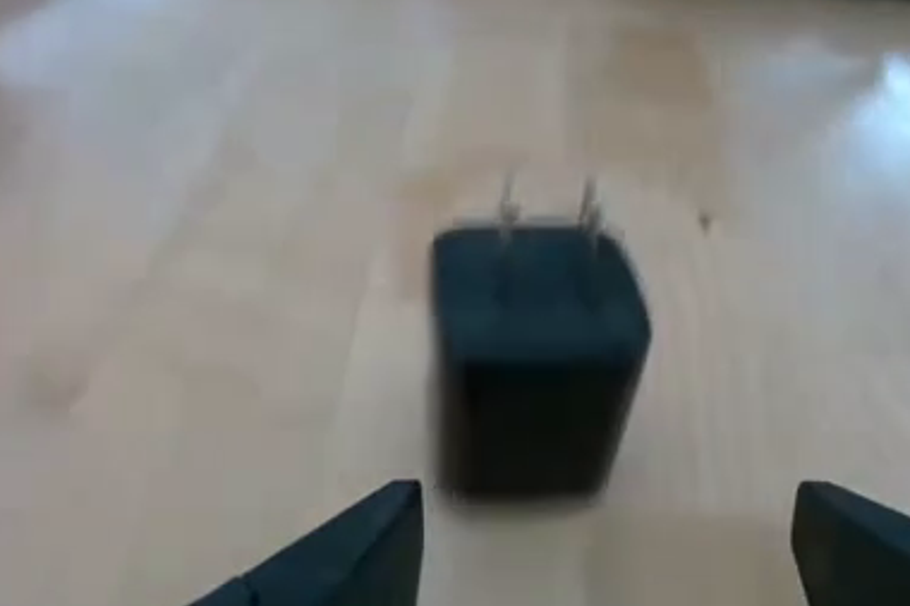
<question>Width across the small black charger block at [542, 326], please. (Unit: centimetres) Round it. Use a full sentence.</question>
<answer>Measured across, the small black charger block at [542, 326] comes to 3 cm.</answer>
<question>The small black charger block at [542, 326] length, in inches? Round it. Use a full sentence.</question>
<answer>At full length, the small black charger block at [542, 326] measures close to 2 in.</answer>
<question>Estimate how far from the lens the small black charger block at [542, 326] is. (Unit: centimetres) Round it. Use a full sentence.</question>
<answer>Looking through the camera, the small black charger block at [542, 326] is about 11 cm away.</answer>
